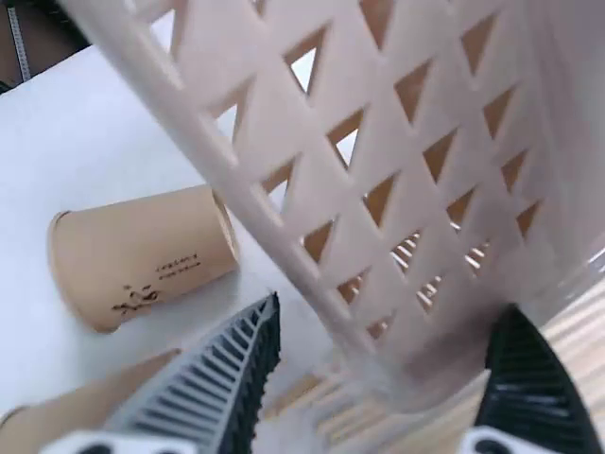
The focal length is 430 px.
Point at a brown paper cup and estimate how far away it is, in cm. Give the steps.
Location: (142, 256)
Endpoints: (132, 199), (152, 304)
Size in the image = √((152 − 132)² + (304 − 199)²) = 107 px
Real size ≈ 6.2 cm
Distance from the camera = focal length × real size ÷ size in the image = 430 × 6.2 ÷ 107 = 24.9 cm
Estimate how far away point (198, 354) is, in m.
0.099
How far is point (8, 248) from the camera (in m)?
0.328
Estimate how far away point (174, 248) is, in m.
0.239
